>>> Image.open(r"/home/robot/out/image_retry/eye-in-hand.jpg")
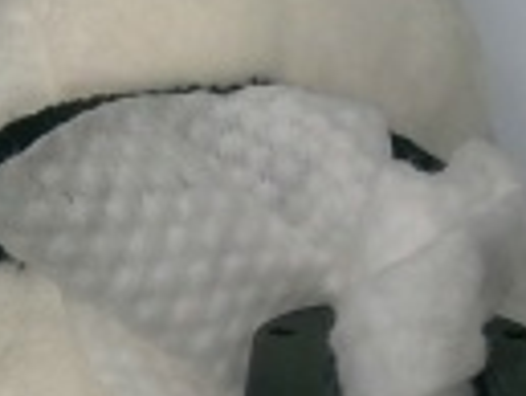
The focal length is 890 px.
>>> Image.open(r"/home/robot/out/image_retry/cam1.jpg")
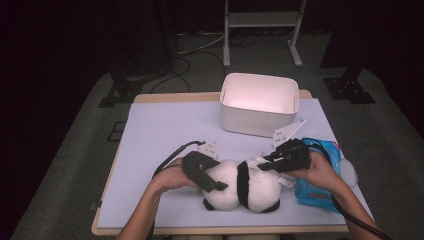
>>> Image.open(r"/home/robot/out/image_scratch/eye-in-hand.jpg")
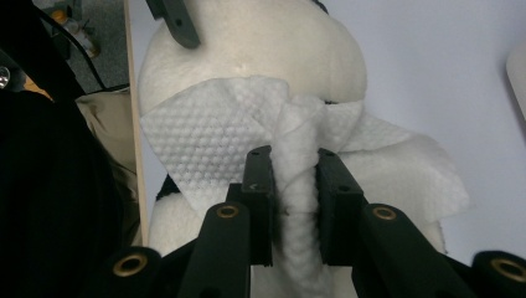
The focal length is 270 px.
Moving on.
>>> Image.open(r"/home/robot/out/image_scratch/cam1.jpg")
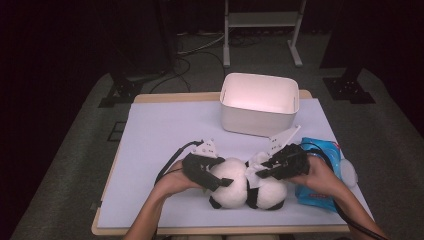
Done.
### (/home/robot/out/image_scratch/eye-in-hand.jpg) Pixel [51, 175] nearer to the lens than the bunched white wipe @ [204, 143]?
No.

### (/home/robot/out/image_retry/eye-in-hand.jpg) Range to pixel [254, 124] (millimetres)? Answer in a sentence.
The camera sees pixel [254, 124] at a depth of 127 mm.

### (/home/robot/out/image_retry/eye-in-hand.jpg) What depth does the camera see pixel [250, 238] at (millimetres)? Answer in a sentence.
From the lens, pixel [250, 238] is about 121 mm away.

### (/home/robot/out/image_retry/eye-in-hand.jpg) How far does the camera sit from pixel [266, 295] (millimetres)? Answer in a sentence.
The z-distance from the camera to pixel [266, 295] is 118 mm.

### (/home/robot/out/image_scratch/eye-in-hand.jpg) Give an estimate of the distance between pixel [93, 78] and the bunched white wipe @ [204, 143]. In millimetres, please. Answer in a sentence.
In the real scene, pixel [93, 78] and the bunched white wipe @ [204, 143] are separated by 1189 mm, point to point.

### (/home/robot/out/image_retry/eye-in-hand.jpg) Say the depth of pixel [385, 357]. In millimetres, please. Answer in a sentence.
The z-distance from the camera to pixel [385, 357] is 89 mm.

